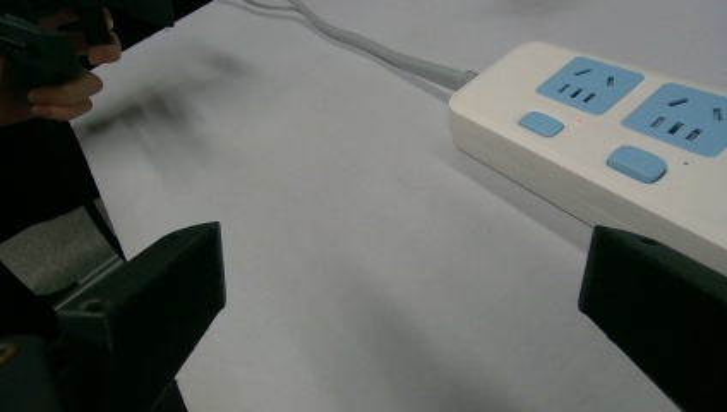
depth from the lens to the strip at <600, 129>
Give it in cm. 15.7 centimetres or so.
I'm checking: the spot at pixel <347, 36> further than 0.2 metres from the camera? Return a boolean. true
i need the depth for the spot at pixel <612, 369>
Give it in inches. 5.1 inches from the camera.
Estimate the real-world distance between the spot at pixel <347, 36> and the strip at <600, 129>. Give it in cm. Roughly 22.9 centimetres in a straight line.
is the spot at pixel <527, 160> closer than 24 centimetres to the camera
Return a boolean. true
